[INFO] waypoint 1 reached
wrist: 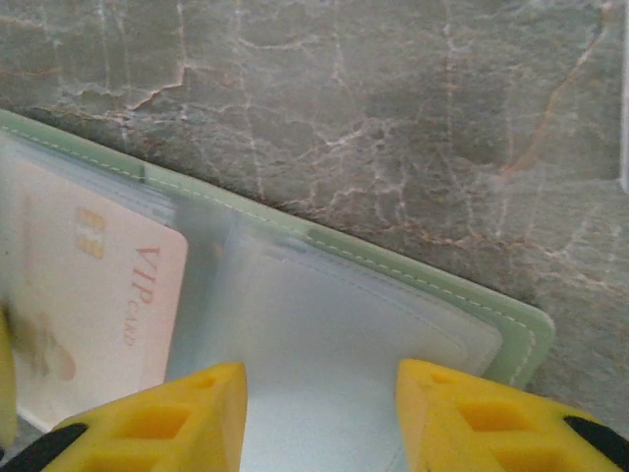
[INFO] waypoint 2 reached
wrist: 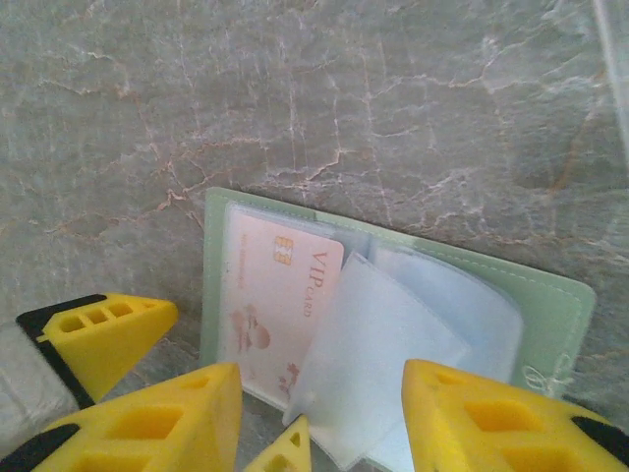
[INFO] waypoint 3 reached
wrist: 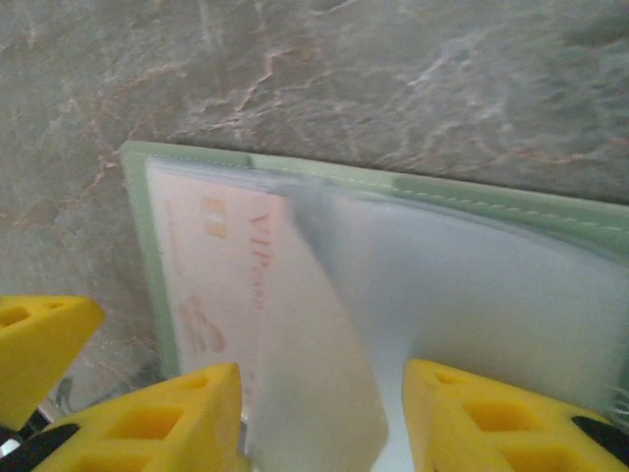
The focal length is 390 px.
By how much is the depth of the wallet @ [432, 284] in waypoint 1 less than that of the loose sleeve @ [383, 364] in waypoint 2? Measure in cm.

6.2 cm

